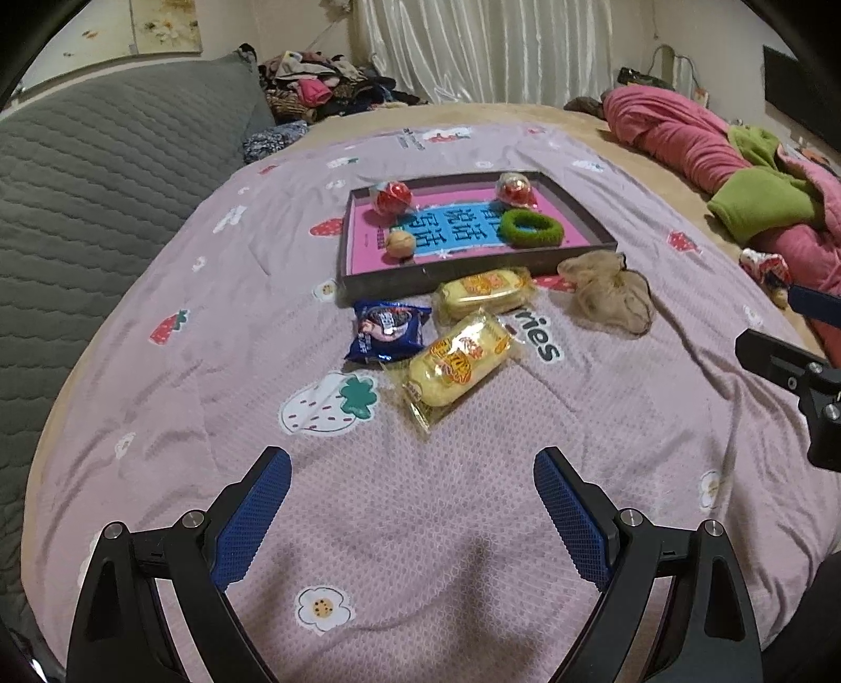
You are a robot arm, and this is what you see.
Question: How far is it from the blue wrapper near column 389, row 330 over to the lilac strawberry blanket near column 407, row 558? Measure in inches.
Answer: 6.5 in.

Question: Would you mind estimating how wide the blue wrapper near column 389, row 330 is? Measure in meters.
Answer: 0.052 m.

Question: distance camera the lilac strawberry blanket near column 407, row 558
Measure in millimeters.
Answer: 158 mm.

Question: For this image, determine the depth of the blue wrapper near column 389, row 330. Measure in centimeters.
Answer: 25.2 cm.

